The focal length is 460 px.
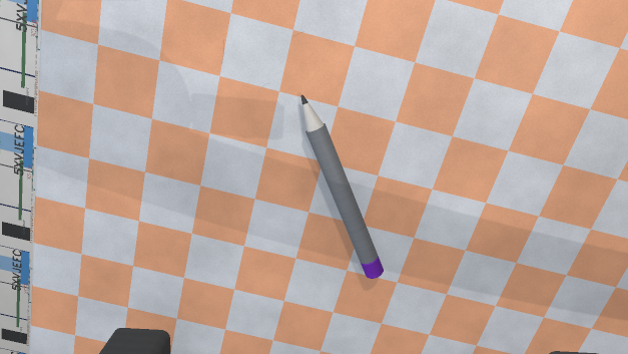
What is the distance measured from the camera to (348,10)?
0.265 metres

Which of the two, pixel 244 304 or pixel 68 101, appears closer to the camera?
pixel 68 101

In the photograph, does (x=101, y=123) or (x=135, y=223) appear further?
(x=135, y=223)

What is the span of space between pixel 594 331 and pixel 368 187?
0.204 meters

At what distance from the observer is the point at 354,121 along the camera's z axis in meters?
0.288

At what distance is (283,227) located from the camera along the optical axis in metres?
0.316

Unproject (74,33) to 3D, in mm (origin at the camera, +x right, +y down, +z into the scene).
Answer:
(-143, -85, 274)

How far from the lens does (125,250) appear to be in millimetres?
327

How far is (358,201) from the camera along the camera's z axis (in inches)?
12.10

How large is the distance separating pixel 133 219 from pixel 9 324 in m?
1.211

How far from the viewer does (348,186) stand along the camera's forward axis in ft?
0.964

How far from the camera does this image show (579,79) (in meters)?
0.275

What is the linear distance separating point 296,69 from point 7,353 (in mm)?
1416

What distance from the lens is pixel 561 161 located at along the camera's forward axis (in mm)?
293

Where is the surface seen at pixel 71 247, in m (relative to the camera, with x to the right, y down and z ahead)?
(-0.173, 0.050, 0.327)

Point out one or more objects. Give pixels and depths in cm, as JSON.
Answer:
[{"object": "marker", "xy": [341, 192], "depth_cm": 29.1}]

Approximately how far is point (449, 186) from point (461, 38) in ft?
0.308

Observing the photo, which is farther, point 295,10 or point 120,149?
point 120,149
